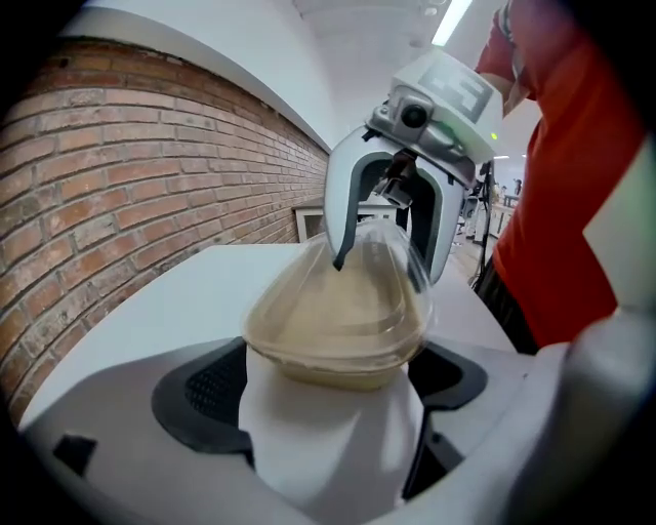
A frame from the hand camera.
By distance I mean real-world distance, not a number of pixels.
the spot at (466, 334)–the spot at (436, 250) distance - 103 millimeters
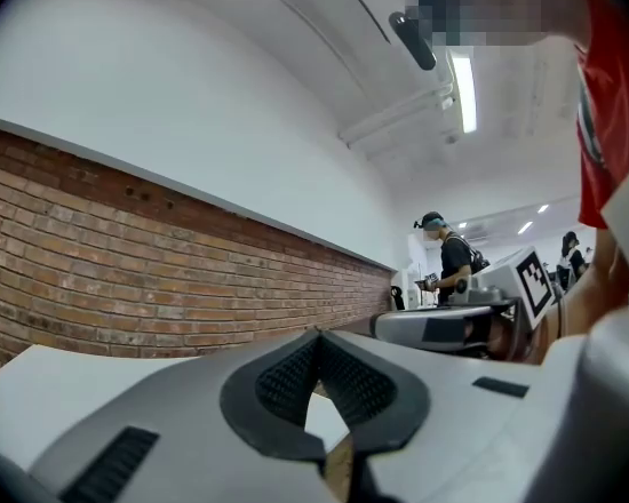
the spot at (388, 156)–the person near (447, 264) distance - 2306 millimeters
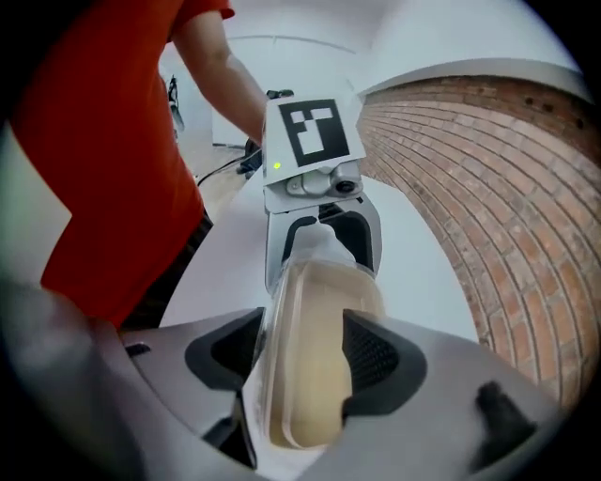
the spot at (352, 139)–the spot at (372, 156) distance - 1570 millimeters
